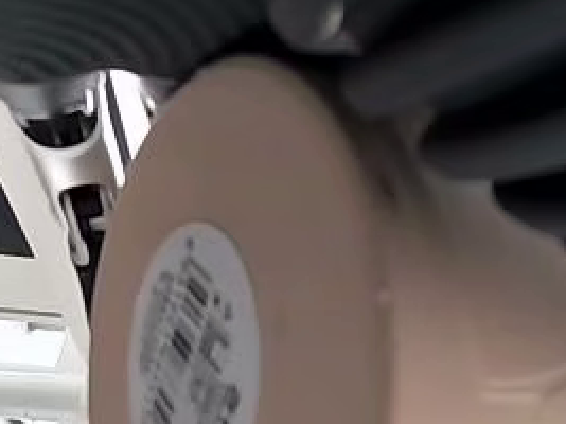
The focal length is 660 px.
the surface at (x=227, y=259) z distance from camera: 9 cm
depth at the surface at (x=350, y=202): 8 cm
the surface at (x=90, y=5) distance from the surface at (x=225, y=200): 3 cm
